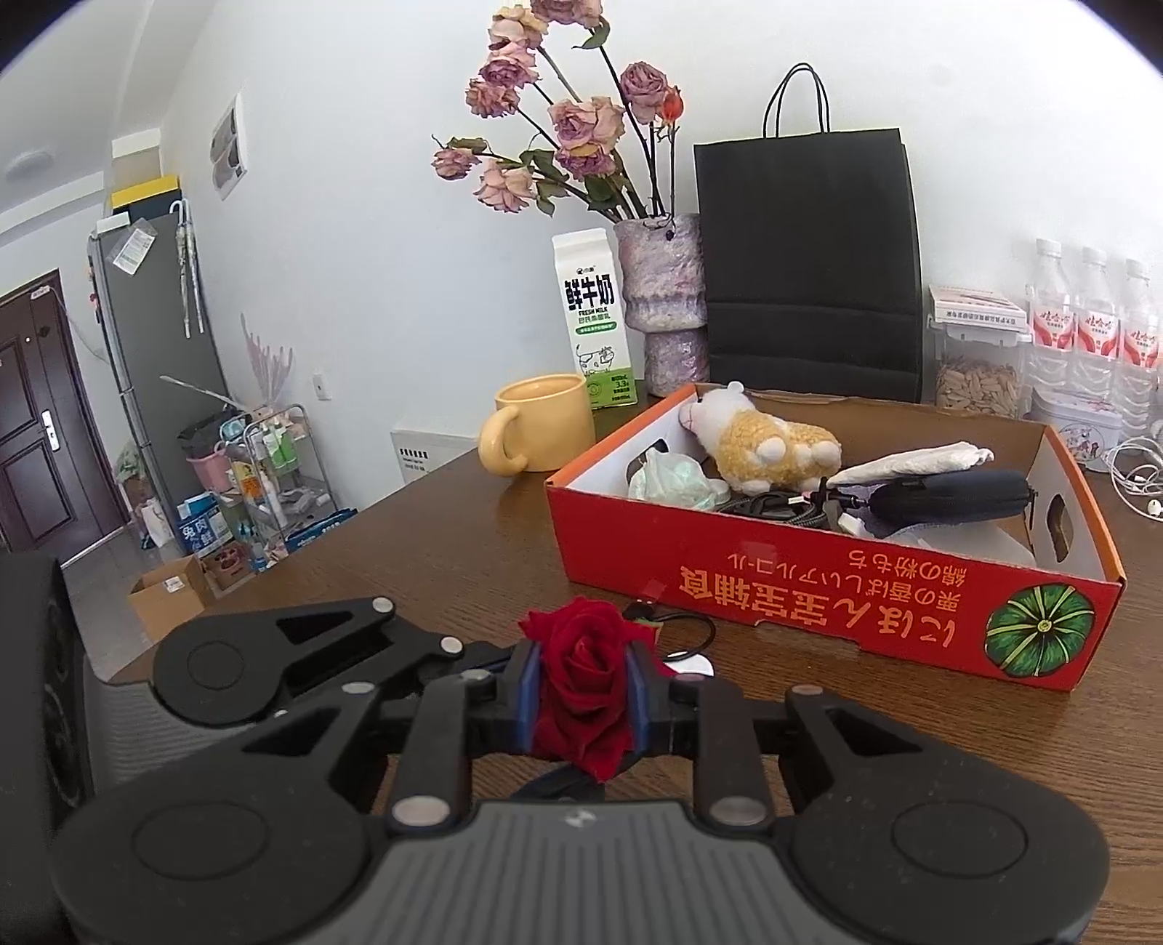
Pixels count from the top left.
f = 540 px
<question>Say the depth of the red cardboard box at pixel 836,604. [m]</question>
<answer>I'd estimate 0.246m.</answer>
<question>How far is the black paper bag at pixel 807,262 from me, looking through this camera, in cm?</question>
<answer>About 49.6cm.</answer>
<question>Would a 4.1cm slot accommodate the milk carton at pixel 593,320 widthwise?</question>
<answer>Nope.</answer>
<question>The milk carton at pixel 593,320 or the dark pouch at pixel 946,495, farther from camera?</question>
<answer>the milk carton</answer>
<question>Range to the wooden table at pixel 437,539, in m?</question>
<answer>It's about 0.444m away.</answer>
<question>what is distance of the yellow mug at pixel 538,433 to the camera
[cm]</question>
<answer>It's about 51.2cm away.</answer>
